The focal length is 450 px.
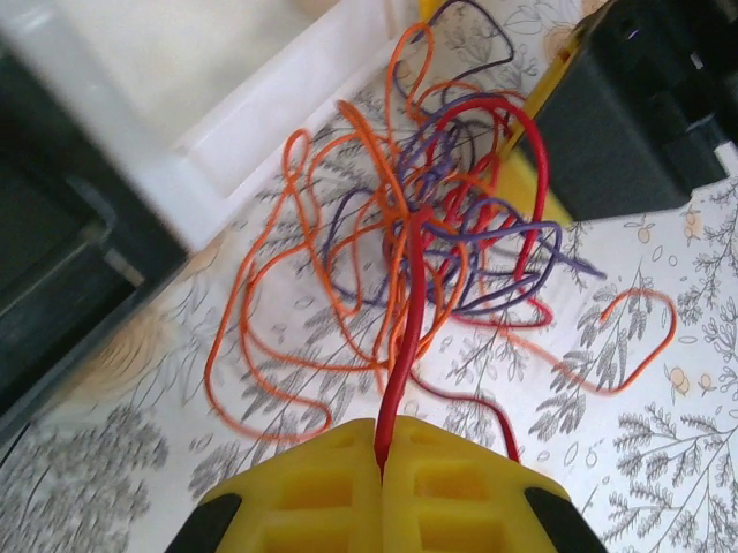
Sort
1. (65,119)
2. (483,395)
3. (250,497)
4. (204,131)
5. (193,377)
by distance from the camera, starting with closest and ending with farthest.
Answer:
(250,497) < (65,119) < (204,131) < (193,377) < (483,395)

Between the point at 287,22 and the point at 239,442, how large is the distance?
164mm

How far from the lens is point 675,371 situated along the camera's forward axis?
0.733 ft

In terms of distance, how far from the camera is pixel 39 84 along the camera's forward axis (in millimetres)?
85

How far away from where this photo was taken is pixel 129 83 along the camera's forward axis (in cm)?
15.7

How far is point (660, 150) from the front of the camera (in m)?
0.14

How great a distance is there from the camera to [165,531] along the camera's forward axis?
138 mm

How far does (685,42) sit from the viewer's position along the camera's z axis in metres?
0.12

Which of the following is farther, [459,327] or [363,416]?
[459,327]

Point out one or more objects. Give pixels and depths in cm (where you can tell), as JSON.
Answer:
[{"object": "white plastic bin", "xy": [231, 127], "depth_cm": 12.5}, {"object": "cables", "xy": [427, 242]}]

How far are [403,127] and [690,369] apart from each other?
189mm

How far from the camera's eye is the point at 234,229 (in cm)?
16.3

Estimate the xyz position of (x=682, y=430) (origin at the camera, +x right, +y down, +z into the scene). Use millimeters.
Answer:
(151, 75, 218)

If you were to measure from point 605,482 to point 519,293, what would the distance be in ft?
0.30

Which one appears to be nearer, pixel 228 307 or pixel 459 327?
pixel 228 307

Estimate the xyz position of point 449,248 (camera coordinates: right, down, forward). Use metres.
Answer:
(0.031, -0.012, 0.181)

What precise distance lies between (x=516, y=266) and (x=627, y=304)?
77 mm

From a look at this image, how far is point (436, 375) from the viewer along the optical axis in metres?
0.18
